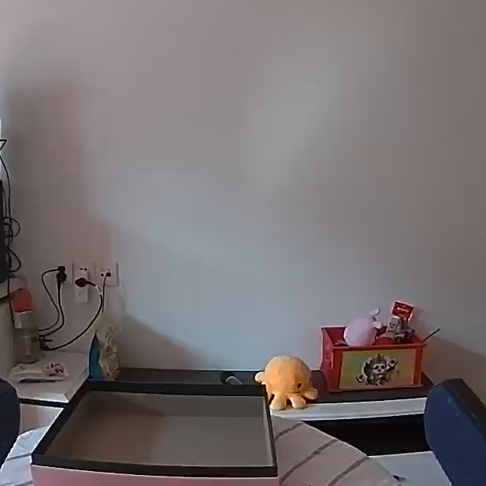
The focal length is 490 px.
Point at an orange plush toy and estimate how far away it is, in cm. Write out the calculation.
Pixel: (287, 380)
Edge pixels: (273, 357), (301, 408)
Apparent span = √((301 - 273)² + (408 - 357)²) = 58 px
Actual span ≈ 18.0 cm
Depth = focal length · actual span / apparent span = 490 · 18.0 / 58 = 152.1 cm
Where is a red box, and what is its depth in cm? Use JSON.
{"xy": [383, 365], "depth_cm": 149.4}
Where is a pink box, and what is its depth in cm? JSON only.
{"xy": [124, 443], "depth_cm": 62.5}
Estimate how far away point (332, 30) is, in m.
1.60
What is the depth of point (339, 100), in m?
1.63
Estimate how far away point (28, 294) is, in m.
1.64
